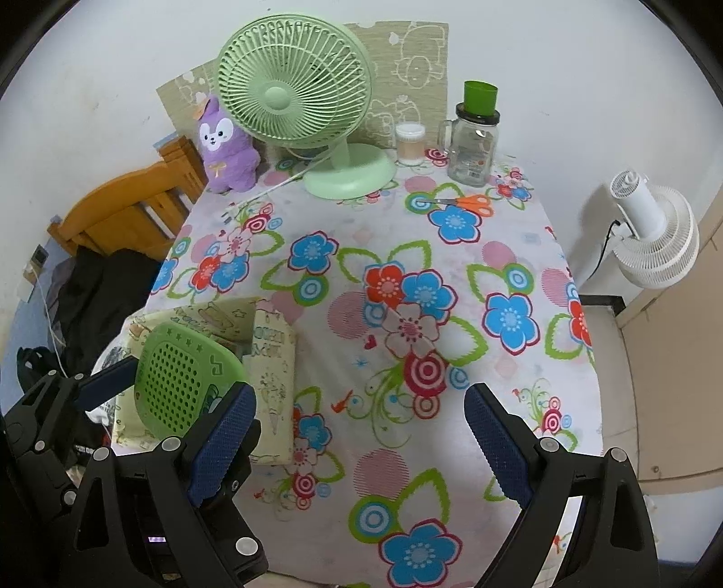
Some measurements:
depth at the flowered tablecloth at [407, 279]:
14.0 inches
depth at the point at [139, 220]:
25.7 inches
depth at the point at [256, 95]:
9.8 inches
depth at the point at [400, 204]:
16.7 inches
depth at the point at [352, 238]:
15.8 inches
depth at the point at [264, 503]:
9.5 inches
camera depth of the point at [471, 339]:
12.0 inches
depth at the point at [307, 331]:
13.2 inches
